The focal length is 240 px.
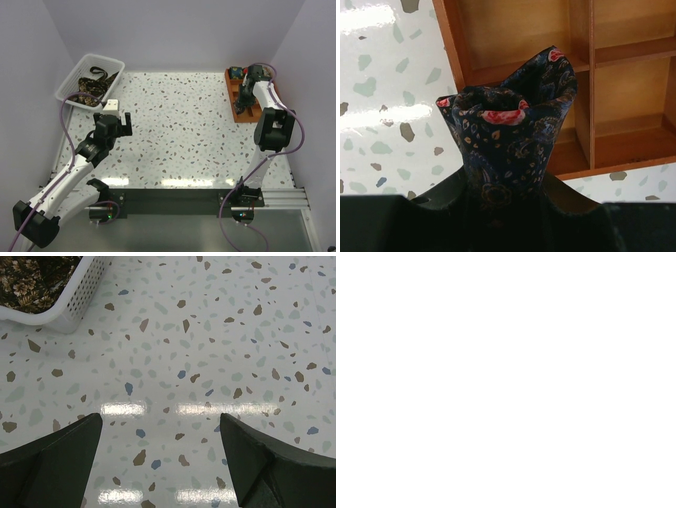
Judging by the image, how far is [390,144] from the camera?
0.739ft

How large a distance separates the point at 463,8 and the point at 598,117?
0.483 feet

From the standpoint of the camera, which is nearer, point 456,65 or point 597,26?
point 456,65

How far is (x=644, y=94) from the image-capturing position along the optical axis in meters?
0.210

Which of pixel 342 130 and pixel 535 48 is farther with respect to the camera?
pixel 342 130

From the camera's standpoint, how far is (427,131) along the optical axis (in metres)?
0.221

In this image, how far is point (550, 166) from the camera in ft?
0.659

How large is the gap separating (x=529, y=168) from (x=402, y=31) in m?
0.158

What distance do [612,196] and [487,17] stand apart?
0.231 metres

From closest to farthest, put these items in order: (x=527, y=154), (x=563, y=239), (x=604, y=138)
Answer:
(x=563, y=239)
(x=527, y=154)
(x=604, y=138)

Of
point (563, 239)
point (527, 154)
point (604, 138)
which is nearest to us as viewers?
point (563, 239)

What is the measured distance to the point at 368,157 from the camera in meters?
0.230

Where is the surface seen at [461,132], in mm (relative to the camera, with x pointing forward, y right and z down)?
(80, -16, 2)

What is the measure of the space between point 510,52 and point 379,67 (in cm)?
10.8

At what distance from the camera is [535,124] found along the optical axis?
77 millimetres

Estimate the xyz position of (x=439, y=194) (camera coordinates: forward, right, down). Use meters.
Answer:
(0.078, -0.023, 0.023)

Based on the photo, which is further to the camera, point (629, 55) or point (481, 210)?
point (629, 55)

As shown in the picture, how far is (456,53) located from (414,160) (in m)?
0.135

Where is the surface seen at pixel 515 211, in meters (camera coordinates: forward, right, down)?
(0.092, 0.003, 0.033)

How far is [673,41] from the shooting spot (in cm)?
17.3

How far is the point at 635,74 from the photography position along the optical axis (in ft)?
0.661

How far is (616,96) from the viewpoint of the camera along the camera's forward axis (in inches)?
8.26

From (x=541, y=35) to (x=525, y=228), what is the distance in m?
0.143
